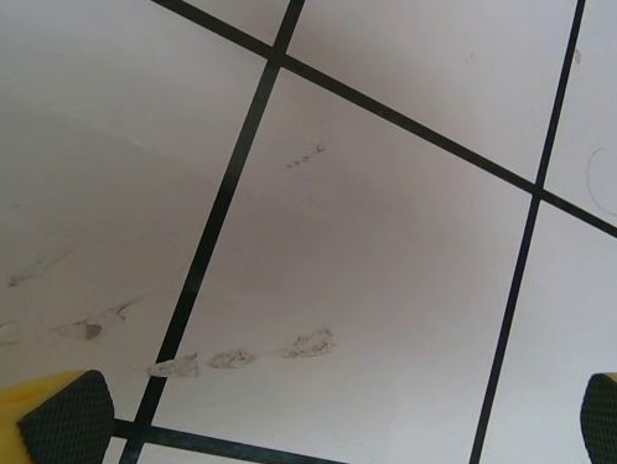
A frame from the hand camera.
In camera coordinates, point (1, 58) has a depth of 11.0 cm.
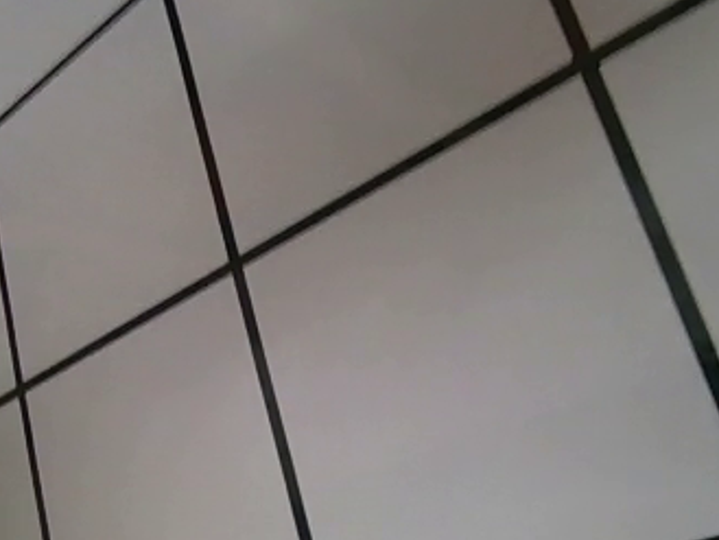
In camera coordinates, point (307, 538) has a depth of 21.0 cm.
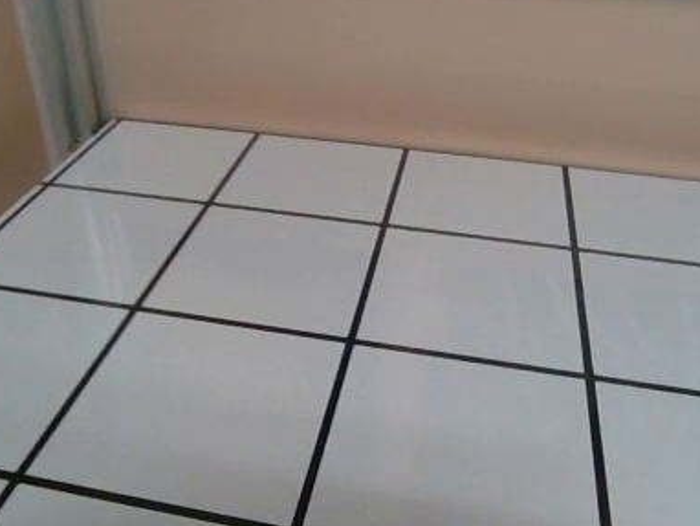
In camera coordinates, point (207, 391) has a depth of 28.5 cm.
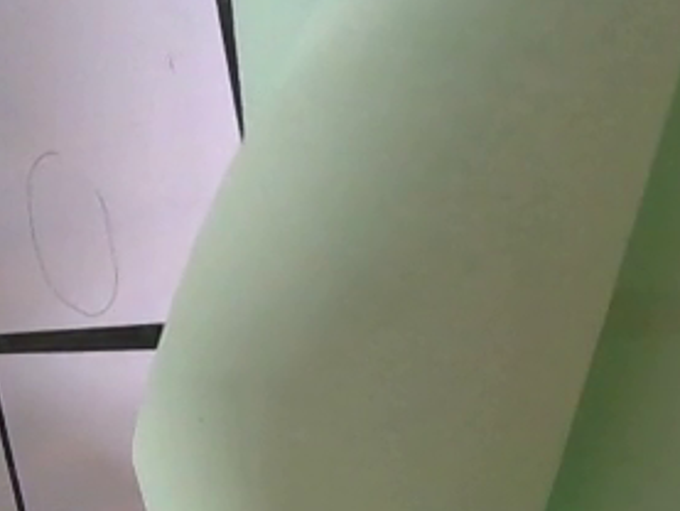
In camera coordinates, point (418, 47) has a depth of 8.4 cm.
